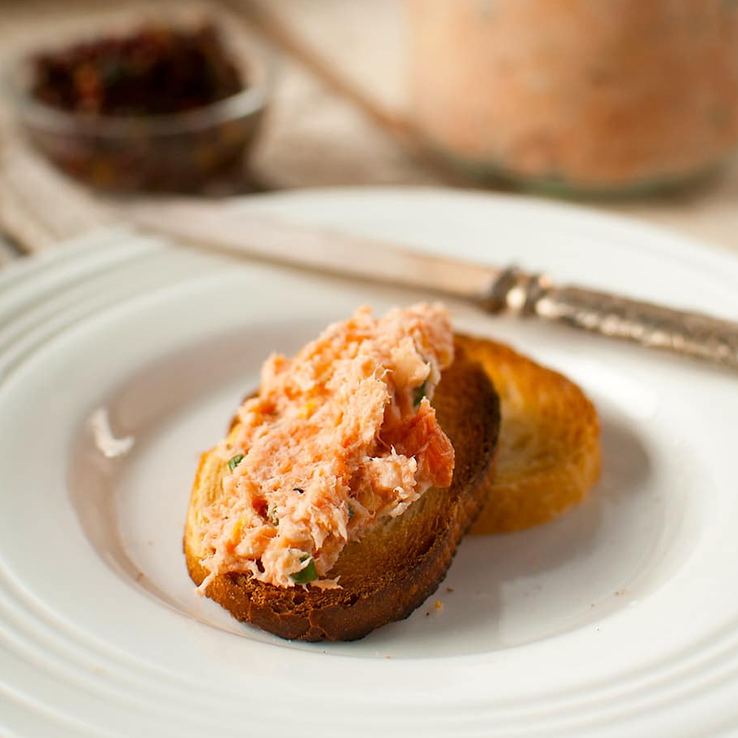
Query: Say which is nearer to the lens: the surface at (721,665) or the small glass bowl. Reply in plain English.
Result: The surface at (721,665) is closer to the camera.
Query: How far away does the surface at (385,39) sit from the point where this was shot? Use inches. Reply in plain English.
Result: Its depth is about 25.3 inches.
Query: camera to the surface at (112,692) distance pls
Use inches. Reply in plain English.
Result: About 14.2 inches.
